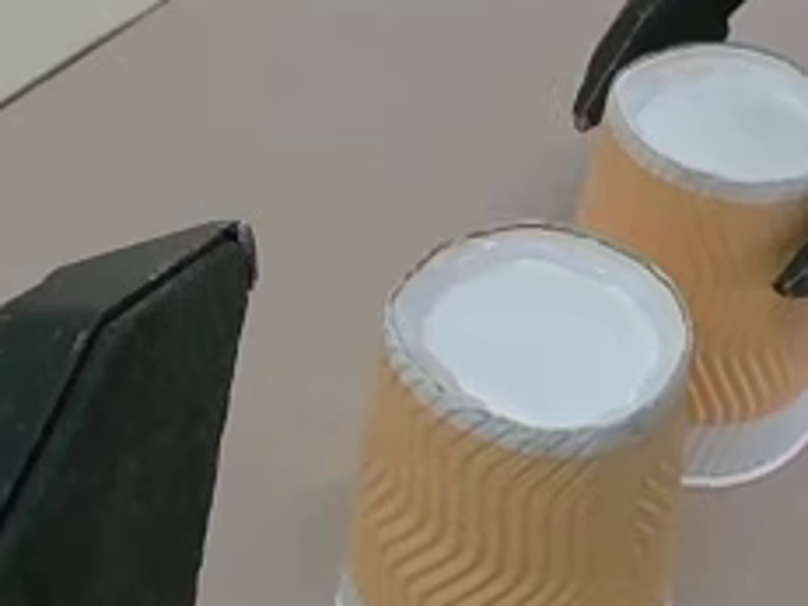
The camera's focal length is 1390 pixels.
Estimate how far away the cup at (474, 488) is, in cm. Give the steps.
True size ≈ 5.6 cm
Opposite edges: (357, 479), (678, 506)
Size in pixels = √((678 - 357)² + (506 - 479)²) = 322 px
Depth = focal length · true size / size in pixels = 1390 · 5.6 / 322 = 24.2 cm
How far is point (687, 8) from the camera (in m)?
0.34
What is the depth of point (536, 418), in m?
0.22
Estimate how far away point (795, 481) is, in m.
0.32
